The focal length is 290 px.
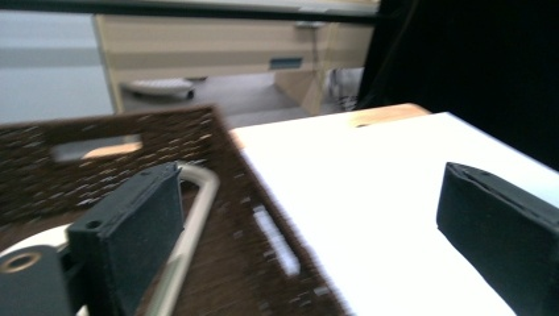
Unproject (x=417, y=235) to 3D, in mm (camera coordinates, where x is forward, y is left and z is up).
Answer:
(378, -182, -102)

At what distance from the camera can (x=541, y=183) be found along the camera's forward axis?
0.517 meters

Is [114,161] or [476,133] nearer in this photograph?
[114,161]

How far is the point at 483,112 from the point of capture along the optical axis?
1.167 m

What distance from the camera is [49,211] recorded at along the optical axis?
320 millimetres

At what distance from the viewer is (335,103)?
2082 millimetres

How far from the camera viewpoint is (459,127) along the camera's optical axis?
673 millimetres

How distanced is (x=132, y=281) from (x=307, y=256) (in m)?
0.135

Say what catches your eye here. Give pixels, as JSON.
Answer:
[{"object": "hanger", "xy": [191, 223]}]

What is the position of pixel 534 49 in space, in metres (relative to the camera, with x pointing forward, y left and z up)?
(0.978, -0.876, 0.374)

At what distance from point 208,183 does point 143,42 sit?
44.80 inches

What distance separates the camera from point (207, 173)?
1.273 ft

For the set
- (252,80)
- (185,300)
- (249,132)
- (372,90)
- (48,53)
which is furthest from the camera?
(252,80)

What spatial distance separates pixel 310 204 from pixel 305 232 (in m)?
0.052

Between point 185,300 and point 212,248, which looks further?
point 212,248

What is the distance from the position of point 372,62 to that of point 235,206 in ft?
4.831

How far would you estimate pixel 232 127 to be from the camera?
1678 millimetres

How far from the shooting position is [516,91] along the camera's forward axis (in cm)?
104.4
